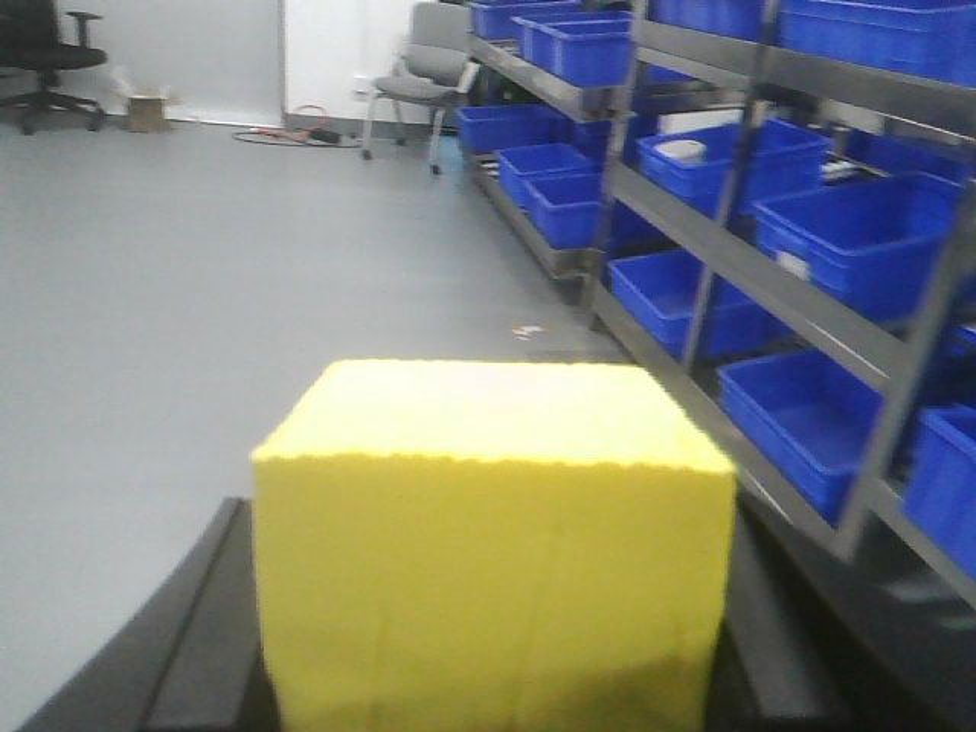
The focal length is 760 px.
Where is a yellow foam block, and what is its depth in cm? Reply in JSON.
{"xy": [497, 549], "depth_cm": 7.8}
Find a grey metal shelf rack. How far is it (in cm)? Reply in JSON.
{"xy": [729, 197], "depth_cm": 169.8}
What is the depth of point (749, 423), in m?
1.619
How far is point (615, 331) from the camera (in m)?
2.239
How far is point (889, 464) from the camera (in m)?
1.271
